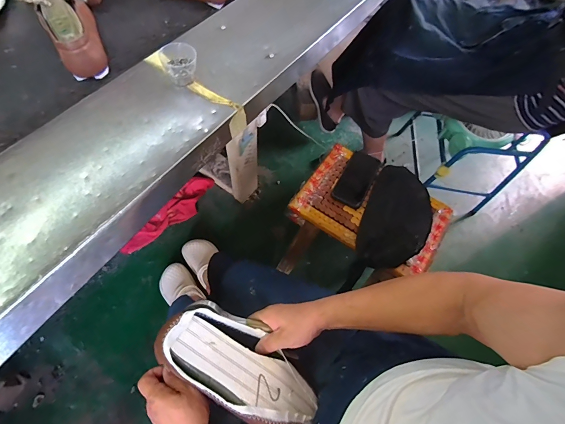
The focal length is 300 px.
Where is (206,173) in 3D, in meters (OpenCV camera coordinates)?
(-0.298, -0.151, 1.198)

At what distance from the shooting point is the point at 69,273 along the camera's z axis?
422 mm

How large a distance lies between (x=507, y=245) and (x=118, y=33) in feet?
5.101

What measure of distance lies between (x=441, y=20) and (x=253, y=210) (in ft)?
2.971

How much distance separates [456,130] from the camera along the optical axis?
3.550 feet

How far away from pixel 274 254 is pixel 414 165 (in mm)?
741

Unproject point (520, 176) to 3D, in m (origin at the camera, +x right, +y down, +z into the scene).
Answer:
(1.118, -0.164, 1.430)

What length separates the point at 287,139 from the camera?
145.2 cm

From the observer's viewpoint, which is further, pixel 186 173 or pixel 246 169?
pixel 246 169

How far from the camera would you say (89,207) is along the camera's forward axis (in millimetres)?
459

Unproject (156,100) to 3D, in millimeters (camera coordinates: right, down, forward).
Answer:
(-228, -203, 553)

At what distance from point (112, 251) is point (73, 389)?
0.769m

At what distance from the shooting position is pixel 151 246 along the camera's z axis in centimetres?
115.0

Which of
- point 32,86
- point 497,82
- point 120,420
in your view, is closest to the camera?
point 32,86

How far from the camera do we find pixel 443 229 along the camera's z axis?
0.761 metres

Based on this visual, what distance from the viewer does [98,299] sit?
104.5 centimetres

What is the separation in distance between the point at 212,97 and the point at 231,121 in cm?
6.0

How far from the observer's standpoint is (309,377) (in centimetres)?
49.3

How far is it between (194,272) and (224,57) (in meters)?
0.721

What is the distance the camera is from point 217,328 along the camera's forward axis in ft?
1.471

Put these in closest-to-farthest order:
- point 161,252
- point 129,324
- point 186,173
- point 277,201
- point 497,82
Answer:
point 186,173 → point 497,82 → point 129,324 → point 161,252 → point 277,201

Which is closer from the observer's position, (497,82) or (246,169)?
(497,82)

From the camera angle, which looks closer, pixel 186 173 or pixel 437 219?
pixel 186 173
